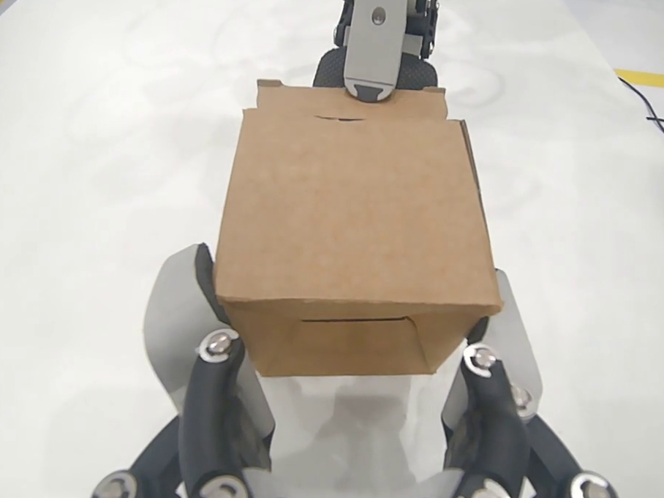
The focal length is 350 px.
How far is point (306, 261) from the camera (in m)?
0.09
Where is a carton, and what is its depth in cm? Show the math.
Position in the image: (356, 223)
Opposite edges: (220, 229), (487, 226)
Size in the image = √((487 − 220)² + (229 − 226)²) = 267 px
True size ≈ 7.8 cm
Distance = focal length × true size / size in the image = 350 × 7.8 / 267 = 10.2 cm
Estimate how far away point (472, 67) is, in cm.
29.6
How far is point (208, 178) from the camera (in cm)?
21.5
